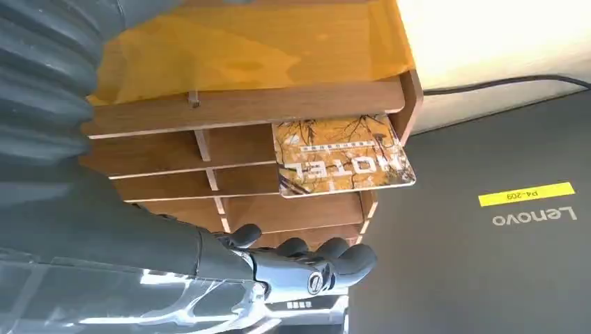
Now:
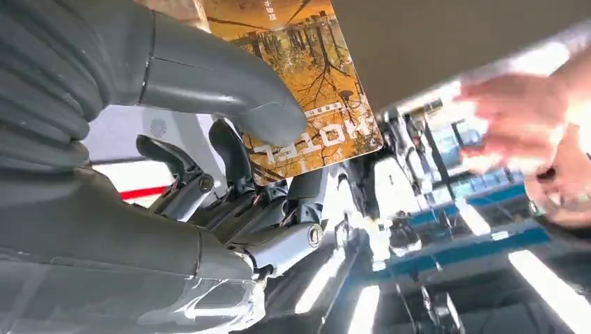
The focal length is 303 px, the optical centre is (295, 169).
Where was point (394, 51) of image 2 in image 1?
[445, 303]
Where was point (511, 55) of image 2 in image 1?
out of view
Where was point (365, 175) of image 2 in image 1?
hidden
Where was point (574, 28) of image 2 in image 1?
out of view
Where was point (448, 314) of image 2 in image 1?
out of view
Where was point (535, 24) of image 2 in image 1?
out of view
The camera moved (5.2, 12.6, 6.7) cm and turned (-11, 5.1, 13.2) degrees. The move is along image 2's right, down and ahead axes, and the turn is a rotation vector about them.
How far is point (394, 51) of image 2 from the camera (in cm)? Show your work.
Same point in image 1: (445, 303)
Lens distortion: small
Without the rotation = (445, 303) rotated by (11, -5.1, -13.2) degrees = (424, 204)
Shift in y = 204 - 51 = 153 px
Pixels from centre = 204 - 169 = 35 px
Depth = (focal length · move down - pixels from centre · move ahead) / shift = (303 · 12.6 - 35 · 6.7) / 153 = (3817.8 - 234.5) / 153 = 3583.3 / 153 = 23.4 cm
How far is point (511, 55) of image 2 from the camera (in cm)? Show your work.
Same point in image 1: out of view, so can't triangulate
Depth by eye ≈ 18.5 cm
